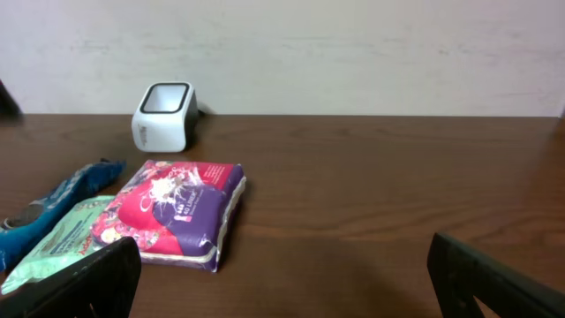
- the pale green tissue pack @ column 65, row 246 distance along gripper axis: 0.14 m.
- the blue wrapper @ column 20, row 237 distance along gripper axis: 0.16 m.
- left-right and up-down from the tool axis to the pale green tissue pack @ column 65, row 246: Left: 0.21 m and down: 0.12 m.
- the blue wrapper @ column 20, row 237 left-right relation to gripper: Left.
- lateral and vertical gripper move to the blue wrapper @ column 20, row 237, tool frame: Left: 0.27 m and down: 0.12 m.
